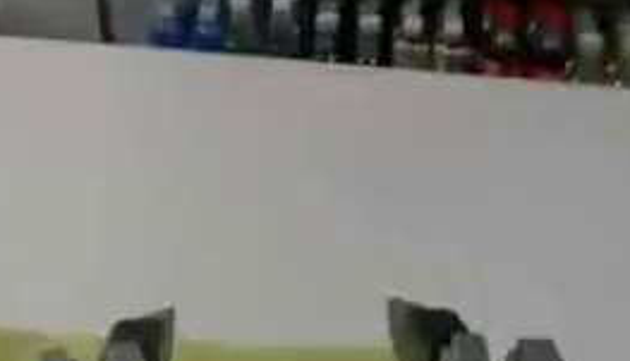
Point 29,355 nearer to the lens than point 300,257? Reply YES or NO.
YES

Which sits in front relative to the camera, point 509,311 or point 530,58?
point 509,311

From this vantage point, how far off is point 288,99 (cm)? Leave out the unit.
56.6

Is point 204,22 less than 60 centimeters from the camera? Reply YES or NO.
NO

